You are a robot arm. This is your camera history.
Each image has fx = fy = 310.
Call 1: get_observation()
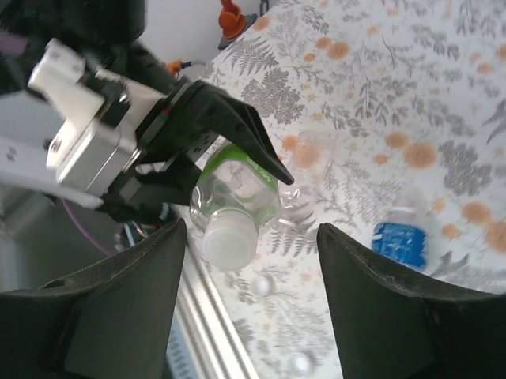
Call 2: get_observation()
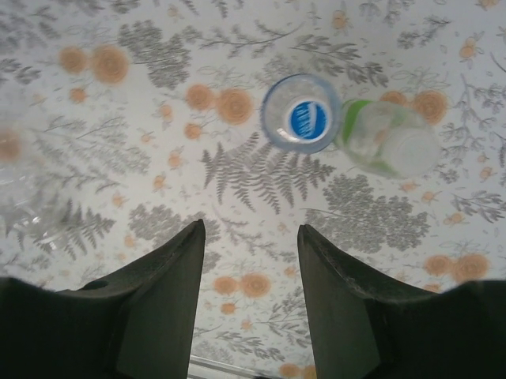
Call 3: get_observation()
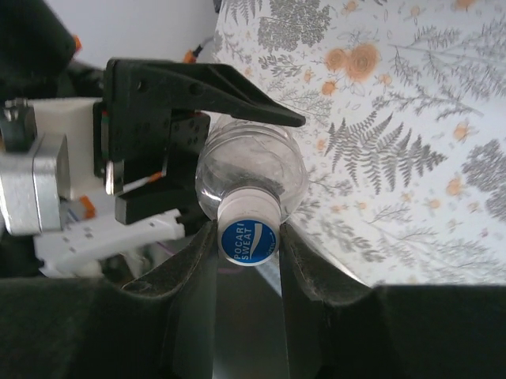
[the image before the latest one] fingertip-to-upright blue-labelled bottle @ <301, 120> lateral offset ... right by 0.031 m
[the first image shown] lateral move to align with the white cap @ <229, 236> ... left by 0.012 m
